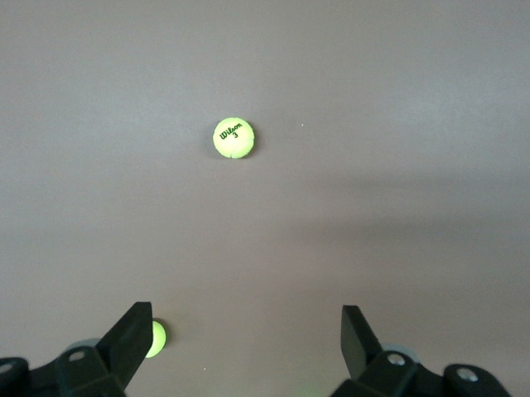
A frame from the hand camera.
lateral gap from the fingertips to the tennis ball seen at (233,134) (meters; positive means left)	0.05
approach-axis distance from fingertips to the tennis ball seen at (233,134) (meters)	0.37
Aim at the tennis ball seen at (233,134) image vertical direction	up
